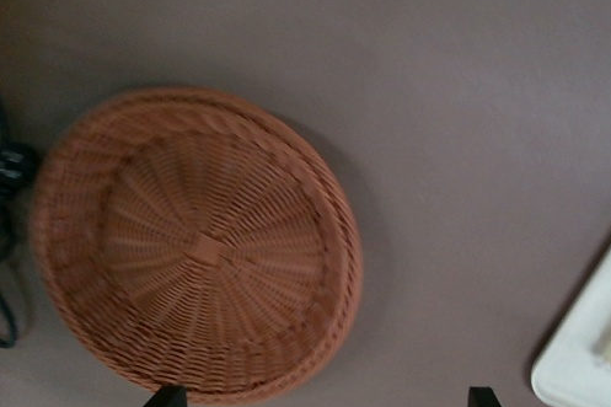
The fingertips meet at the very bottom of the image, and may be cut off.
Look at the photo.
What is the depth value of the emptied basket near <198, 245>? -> 45.2 cm.
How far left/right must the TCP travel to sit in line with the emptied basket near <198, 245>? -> 14.6 cm left.
